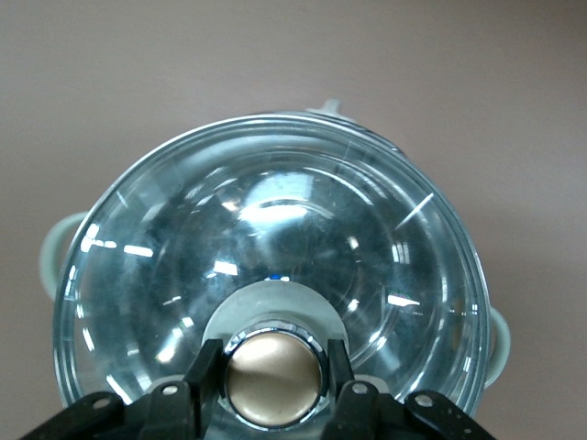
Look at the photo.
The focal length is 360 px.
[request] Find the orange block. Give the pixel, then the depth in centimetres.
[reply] I can't find the orange block in this picture.
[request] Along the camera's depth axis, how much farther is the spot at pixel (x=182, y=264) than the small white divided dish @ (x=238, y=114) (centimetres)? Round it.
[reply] I don't see a small white divided dish.
[request] Say the depth of the copper-coloured knob. Give it in centimetres. Round it.
[reply] about 14 centimeters
